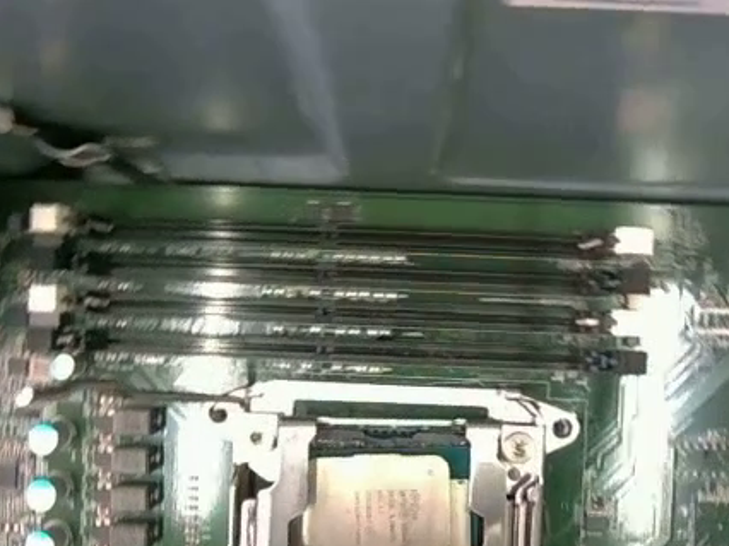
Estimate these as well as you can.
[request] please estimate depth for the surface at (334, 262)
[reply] 18.6 cm.
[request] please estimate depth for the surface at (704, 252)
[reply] 18.4 cm.
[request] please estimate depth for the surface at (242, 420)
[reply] 18.2 cm.
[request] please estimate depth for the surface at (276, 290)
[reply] 18.7 cm.
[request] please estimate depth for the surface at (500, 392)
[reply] 18.1 cm.
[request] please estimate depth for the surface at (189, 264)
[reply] 18.8 cm.
